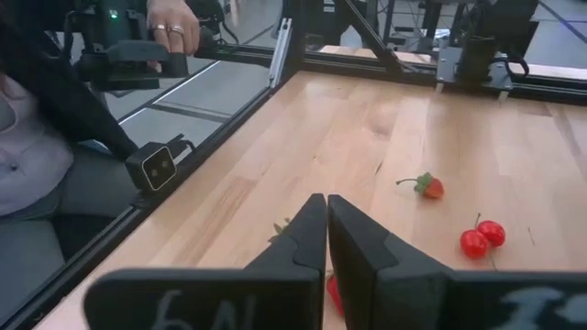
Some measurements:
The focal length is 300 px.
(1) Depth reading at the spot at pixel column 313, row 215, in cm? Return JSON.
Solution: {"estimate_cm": 8.5}
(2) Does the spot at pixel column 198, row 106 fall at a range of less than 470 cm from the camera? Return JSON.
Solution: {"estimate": true}
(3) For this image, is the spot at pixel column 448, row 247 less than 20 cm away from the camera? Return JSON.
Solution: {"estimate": false}
